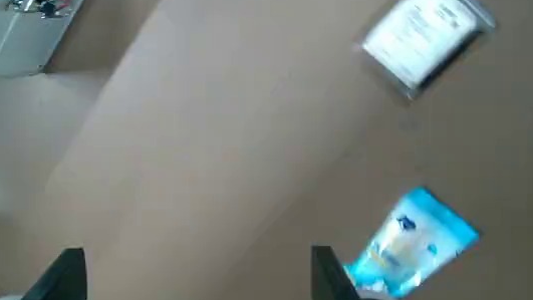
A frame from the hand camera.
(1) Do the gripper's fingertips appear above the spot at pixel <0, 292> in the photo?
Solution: yes
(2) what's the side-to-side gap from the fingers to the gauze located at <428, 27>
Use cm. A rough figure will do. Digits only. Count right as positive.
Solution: 22
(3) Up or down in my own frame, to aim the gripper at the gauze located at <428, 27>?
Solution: up
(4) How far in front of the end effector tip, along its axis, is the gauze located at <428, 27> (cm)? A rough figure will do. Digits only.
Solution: 27
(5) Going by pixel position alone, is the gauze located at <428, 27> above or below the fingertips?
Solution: above
